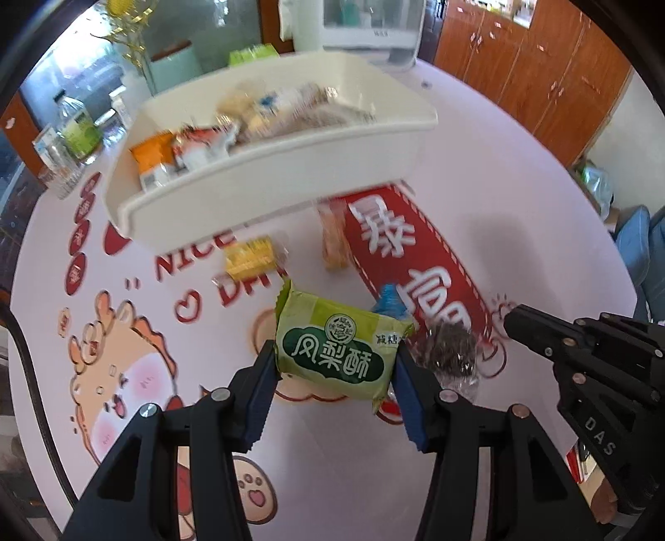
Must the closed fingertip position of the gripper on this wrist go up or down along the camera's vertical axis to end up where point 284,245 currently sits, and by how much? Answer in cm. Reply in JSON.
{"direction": "up", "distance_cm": 6.8}

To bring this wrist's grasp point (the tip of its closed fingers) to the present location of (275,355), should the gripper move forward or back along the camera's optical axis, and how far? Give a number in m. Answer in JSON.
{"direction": "back", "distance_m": 0.021}

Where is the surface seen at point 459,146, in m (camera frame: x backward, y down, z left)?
(-0.304, -0.199, -0.189)

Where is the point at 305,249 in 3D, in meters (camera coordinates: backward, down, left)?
(-0.226, -0.029, 0.022)

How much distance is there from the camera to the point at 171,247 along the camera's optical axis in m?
0.21

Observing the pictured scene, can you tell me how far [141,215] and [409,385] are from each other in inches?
8.35

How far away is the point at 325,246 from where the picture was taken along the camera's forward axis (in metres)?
0.21

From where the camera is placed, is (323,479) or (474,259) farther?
(474,259)

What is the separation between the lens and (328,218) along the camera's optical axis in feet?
0.71

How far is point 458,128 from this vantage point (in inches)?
12.88

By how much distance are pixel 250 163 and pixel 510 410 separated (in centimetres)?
20.4

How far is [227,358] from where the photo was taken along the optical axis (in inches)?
7.31

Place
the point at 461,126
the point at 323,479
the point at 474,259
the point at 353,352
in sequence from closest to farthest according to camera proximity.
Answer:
the point at 353,352, the point at 323,479, the point at 474,259, the point at 461,126

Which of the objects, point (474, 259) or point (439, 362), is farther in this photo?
point (474, 259)

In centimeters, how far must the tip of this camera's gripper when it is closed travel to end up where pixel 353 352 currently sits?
2.5

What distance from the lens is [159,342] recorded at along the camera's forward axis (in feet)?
0.61

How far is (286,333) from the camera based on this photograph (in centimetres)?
11.1

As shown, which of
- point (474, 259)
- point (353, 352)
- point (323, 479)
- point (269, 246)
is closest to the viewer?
point (353, 352)

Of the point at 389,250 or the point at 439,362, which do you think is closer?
the point at 439,362

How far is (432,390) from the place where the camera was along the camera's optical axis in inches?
3.20

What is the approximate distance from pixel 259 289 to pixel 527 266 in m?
0.28

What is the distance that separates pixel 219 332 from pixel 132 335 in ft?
0.32

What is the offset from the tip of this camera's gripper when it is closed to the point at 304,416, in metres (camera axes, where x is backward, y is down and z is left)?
(-0.040, 0.065, 0.020)

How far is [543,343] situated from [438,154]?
282 millimetres

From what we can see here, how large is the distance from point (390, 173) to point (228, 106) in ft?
0.72

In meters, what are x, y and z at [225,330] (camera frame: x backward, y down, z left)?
(-0.195, 0.040, 0.087)

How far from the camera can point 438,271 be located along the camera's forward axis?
22.0 centimetres
